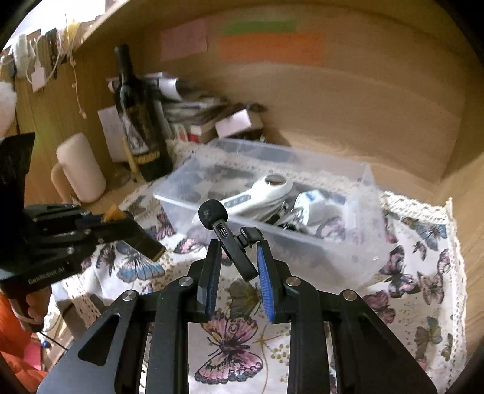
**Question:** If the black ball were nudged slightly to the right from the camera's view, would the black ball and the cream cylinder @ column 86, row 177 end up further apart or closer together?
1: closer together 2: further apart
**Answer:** 2

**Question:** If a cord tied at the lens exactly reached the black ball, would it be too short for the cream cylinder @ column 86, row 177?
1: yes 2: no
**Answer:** 1

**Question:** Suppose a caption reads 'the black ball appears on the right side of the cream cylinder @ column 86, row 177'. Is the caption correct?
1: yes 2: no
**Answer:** 1

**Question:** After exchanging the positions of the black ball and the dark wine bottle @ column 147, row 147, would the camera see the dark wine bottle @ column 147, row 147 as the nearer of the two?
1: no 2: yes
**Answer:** 2

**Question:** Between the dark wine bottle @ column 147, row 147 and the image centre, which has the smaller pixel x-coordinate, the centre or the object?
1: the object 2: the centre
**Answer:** 1

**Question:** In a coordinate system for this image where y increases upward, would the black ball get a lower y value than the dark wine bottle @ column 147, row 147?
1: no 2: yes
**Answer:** 2

